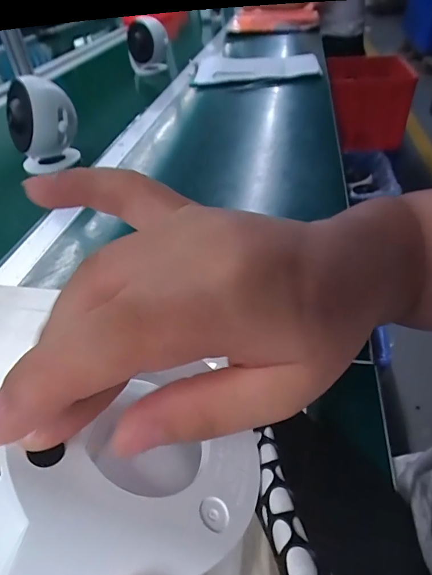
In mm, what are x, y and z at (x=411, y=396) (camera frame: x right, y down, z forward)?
(541, 301, 1072)

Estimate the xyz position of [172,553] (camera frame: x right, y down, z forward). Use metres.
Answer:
(-0.013, 0.079, 0.115)

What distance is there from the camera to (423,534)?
0.919 feet

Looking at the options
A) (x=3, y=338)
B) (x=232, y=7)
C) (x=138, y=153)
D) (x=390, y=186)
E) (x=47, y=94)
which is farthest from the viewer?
(x=232, y=7)

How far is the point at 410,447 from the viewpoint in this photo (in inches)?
43.09

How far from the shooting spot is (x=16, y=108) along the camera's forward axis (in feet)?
1.862

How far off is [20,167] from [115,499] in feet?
2.139

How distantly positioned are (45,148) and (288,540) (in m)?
0.620

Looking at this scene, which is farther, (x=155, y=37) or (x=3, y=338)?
(x=155, y=37)

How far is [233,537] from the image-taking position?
0.126 m

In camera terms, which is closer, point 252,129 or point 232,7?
point 252,129

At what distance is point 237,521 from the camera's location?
130 millimetres

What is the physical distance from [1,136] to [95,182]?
0.597 m

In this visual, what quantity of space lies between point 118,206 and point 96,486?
8.9 centimetres

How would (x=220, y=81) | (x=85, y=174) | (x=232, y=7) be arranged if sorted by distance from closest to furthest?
1. (x=85, y=174)
2. (x=220, y=81)
3. (x=232, y=7)

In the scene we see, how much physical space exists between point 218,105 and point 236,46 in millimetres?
1168

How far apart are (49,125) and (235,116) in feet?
1.138

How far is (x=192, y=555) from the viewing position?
116 millimetres

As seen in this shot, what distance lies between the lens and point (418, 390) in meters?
1.056

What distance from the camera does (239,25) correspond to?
1623 mm

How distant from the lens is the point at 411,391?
1.063 metres

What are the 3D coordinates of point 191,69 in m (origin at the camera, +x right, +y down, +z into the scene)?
(-0.063, -0.557, 0.991)

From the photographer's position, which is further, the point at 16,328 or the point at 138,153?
the point at 138,153
